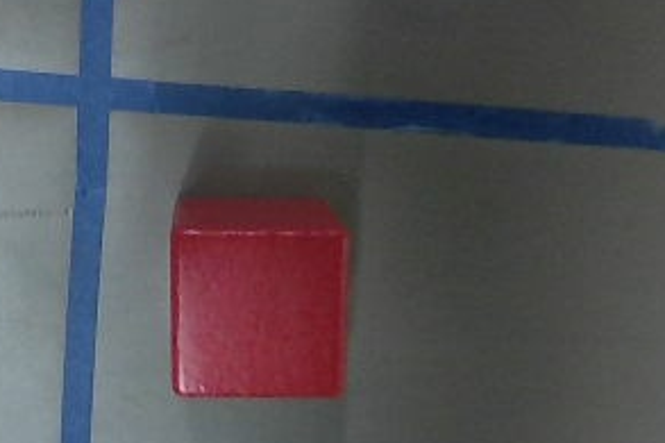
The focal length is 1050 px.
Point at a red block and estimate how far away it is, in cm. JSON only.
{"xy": [257, 264], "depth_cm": 25.5}
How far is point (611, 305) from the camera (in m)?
0.284
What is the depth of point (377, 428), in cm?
29.3
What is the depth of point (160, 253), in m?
0.284
